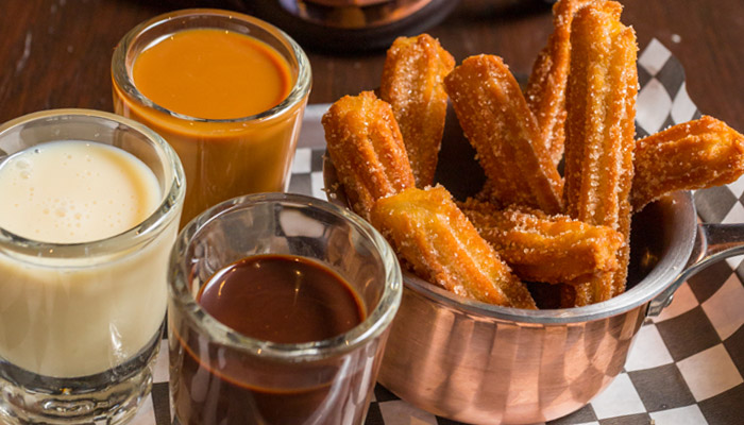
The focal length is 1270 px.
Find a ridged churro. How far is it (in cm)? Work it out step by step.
Pixel: (446, 248)
Opposite edges: (381, 199), (534, 307)
Size in the image = sqrt((534 - 381)^2 + (307 - 199)^2) = 187 px
True size: about 4.4 cm
Depth = focal length * true size / size in the image = 1270 * 4.4 / 187 = 29.9 cm
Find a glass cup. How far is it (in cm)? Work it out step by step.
Pixel: (218, 140)
Opposite edges: (144, 23), (280, 189)
Size in the image = sqrt((280 - 144)^2 + (189 - 23)^2) = 215 px
True size: about 5.6 cm
Depth = focal length * true size / size in the image = 1270 * 5.6 / 215 = 33.1 cm
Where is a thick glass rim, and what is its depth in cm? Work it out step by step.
Pixel: (274, 347)
Opposite edges: (168, 273), (400, 301)
Size in the image = sqrt((400 - 168)^2 + (301 - 273)^2) = 234 px
True size: about 4.9 cm
Depth = focal length * true size / size in the image = 1270 * 4.9 / 234 = 26.6 cm
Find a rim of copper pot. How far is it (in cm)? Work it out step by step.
Pixel: (604, 308)
Opposite edges: (406, 287), (693, 247)
Size in the image = sqrt((693 - 406)^2 + (287 - 247)^2) = 290 px
True size: about 6.9 cm
Depth = focal length * true size / size in the image = 1270 * 6.9 / 290 = 30.2 cm
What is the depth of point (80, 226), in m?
0.287
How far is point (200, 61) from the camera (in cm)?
35.1
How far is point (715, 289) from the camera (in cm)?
37.5
